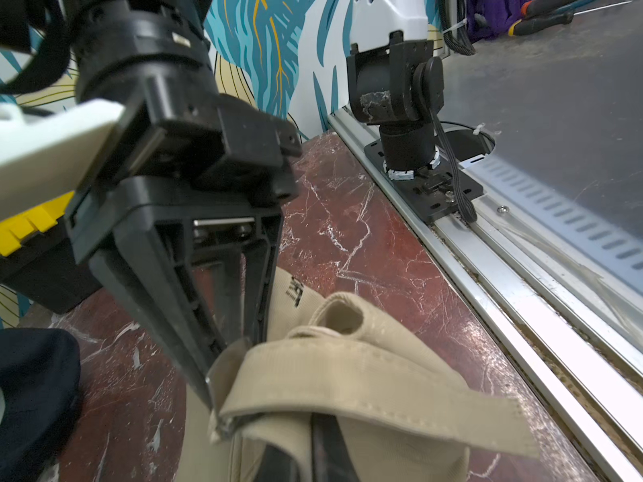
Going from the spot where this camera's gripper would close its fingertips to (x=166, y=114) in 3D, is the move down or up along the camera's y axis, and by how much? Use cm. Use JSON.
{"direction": "up", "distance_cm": 8.3}

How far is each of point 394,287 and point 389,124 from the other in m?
0.183

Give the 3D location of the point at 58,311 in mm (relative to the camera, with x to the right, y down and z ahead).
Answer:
(-458, 114, 440)

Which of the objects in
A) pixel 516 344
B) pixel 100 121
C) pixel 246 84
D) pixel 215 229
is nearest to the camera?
pixel 100 121

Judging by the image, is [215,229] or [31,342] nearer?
[215,229]

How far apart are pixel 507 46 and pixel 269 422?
696 millimetres

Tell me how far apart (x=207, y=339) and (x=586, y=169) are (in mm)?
372

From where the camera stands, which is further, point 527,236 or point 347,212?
point 347,212

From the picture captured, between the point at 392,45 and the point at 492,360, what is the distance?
0.859ft

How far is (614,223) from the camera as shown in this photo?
24.2 cm

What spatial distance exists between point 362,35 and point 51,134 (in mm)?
284

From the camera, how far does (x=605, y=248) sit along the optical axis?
0.232 m

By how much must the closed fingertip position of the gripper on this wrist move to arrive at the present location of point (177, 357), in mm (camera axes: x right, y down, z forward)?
(-51, -7, 8)

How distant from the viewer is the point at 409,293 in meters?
0.264

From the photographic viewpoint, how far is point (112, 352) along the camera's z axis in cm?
34.4

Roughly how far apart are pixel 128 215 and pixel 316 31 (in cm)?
58.7

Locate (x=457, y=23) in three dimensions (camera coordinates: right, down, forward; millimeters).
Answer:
(273, -415, 566)

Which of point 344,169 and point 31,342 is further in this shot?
point 344,169

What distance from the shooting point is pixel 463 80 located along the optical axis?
0.501 metres

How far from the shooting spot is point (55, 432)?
0.822 ft

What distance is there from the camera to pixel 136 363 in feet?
1.040

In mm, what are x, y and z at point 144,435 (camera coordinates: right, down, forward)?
(-173, 177, 253)

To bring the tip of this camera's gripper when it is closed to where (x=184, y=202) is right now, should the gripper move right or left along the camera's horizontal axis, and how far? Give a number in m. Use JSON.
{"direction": "left", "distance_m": 0.044}

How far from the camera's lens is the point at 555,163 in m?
0.305

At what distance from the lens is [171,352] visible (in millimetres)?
103

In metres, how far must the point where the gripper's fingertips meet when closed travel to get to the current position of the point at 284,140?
0.091

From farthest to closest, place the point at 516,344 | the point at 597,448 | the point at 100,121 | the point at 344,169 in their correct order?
the point at 344,169 > the point at 516,344 > the point at 597,448 > the point at 100,121
